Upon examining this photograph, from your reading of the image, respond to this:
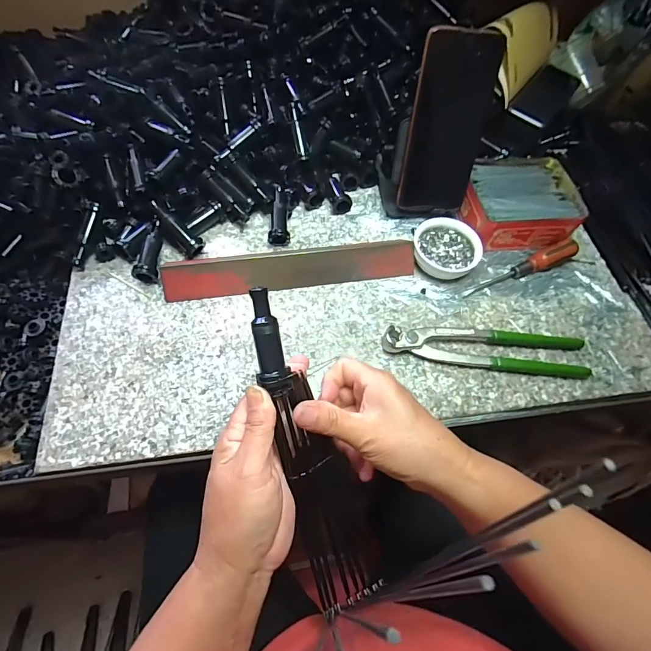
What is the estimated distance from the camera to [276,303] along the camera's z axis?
0.402 metres

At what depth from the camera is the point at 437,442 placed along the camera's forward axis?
0.863ft

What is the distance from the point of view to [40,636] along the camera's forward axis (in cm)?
88.7

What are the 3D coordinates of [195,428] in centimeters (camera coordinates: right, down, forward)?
(-11.2, 8.9, 33.5)

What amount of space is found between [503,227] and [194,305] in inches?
13.26

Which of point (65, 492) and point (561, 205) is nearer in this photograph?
point (561, 205)

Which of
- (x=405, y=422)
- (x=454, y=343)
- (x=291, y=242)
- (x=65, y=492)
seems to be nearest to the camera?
(x=405, y=422)

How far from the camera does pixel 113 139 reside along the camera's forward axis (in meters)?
0.424

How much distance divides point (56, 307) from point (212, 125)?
10.52 inches

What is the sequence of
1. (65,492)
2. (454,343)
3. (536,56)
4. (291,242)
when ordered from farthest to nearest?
(65,492), (536,56), (291,242), (454,343)

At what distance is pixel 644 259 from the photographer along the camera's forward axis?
448mm

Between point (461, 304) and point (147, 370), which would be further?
point (461, 304)

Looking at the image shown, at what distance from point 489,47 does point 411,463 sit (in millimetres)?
381

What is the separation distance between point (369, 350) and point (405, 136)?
0.231m

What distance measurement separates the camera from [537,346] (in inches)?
15.64

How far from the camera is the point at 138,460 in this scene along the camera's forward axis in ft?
1.052

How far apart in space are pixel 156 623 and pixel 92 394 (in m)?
0.190

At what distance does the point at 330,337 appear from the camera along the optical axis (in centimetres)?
38.8

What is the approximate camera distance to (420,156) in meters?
0.431

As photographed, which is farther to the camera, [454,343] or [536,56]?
[536,56]

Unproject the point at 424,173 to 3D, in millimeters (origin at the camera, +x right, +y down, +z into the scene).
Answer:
(112, -172, 442)

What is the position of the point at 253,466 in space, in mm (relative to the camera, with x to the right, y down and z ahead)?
(-44, 87, 241)

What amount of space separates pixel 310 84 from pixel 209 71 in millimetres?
118
